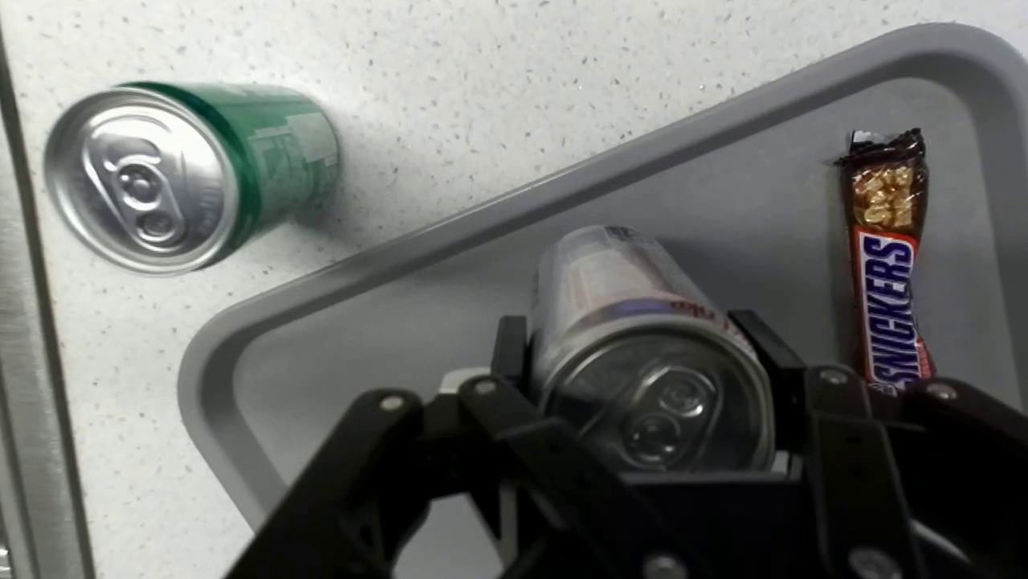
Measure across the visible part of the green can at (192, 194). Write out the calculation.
Actual span ≈ 5.4 cm
Edge pixels: (192, 84), (192, 270)
Span in pixels = 270 - 84 = 186 px
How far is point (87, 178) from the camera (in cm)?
16.6
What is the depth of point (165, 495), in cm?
32.1
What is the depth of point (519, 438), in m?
0.096
